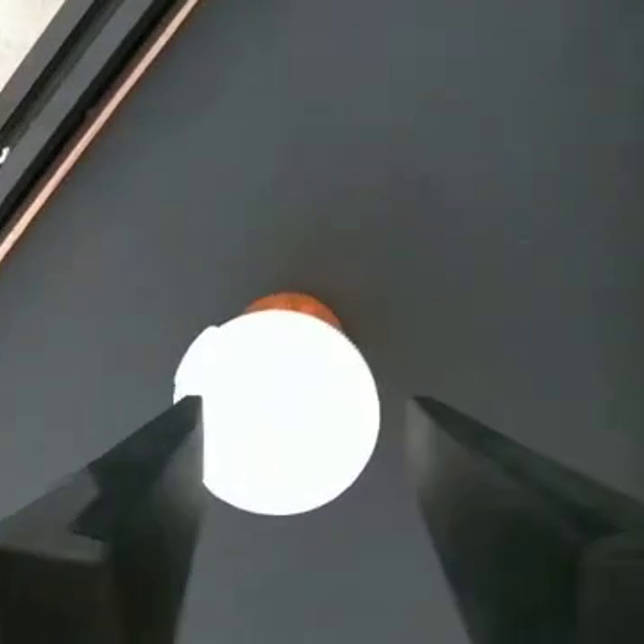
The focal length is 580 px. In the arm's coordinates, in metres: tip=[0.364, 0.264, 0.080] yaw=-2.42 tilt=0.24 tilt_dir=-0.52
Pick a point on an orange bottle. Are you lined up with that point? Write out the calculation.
Orange bottle: pixel (278, 410)
Where the gripper would land: (303, 422)
Offset right in the picture ≈ -0.004 m
Offset up in the picture ≈ 0.003 m
Picture right, in the arm's axes = (cos(yaw), sin(yaw)) = (cos(-2.42), sin(-2.42)) = (-0.751, -0.661)
Picture up, in the arm's axes = (-sin(yaw), cos(yaw)) = (0.661, -0.751)
Move = offset right × picture right + offset up × picture up = -0.004 × (-0.751, -0.661) + 0.003 × (0.661, -0.751) = (0.005, 0.000) m
Target = tip + move = (0.364, 0.264) + (0.005, 0.000) = (0.369, 0.264) m
Distance to move = √(0.005² + 0.000²) = 0.005 m
Lined up (within 0.02 m)? 0.005 < 0.02, so yes
